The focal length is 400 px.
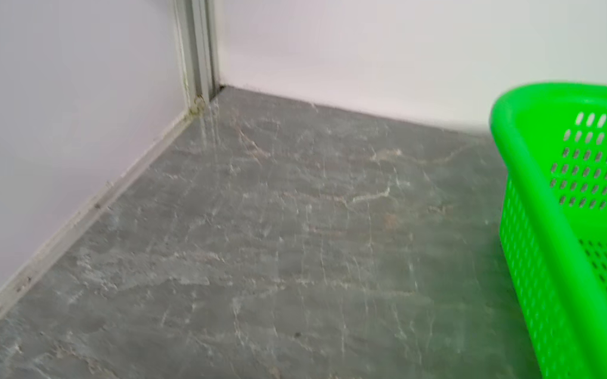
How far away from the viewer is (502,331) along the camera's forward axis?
257 millimetres

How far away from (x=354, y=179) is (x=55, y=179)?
256 millimetres

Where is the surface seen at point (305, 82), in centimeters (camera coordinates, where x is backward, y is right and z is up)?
(-49.2, 0.2, 12.1)

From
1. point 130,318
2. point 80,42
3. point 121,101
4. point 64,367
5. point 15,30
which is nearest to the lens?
point 64,367

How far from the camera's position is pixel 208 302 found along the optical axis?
262 mm

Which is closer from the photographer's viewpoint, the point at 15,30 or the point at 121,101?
the point at 15,30

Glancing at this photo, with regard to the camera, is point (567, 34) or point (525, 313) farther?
point (567, 34)

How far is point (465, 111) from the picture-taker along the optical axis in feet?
1.50

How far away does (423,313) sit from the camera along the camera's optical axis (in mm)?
263

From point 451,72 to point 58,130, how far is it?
386 mm

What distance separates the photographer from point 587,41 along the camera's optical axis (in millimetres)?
396

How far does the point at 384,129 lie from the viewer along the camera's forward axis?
17.09 inches

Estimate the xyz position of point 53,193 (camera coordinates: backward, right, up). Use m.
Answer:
(-0.327, -0.209, -0.003)

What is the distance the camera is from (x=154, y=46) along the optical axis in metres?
0.42

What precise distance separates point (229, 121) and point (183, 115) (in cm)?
8.5

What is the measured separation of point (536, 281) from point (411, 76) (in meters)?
0.28

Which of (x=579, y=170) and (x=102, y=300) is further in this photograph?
(x=579, y=170)

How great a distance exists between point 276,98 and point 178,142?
13.3cm

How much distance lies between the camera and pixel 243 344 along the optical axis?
0.789 ft

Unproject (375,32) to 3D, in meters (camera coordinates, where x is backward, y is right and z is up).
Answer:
(-0.443, 0.077, 0.158)

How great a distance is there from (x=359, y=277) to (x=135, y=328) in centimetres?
15.2

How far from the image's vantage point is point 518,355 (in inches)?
9.61

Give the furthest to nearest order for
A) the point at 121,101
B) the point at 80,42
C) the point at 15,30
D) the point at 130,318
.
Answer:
the point at 121,101 → the point at 80,42 → the point at 15,30 → the point at 130,318
